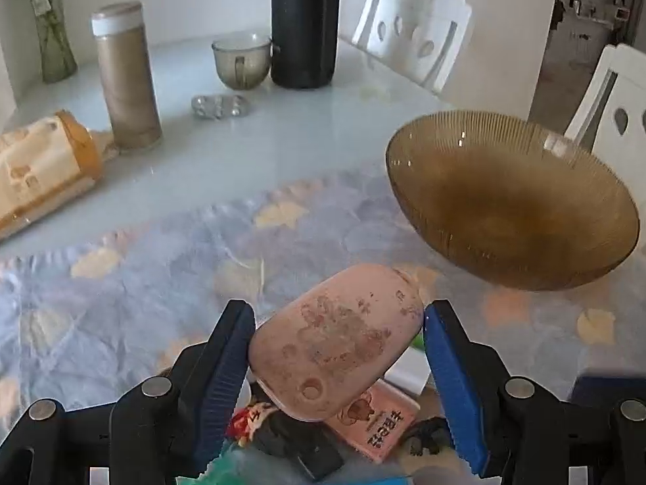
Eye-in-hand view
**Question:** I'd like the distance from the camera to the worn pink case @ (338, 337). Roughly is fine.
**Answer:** approx. 111 millimeters

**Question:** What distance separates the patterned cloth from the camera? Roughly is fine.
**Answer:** approx. 278 millimeters

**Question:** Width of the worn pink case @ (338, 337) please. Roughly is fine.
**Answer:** approx. 32 millimeters

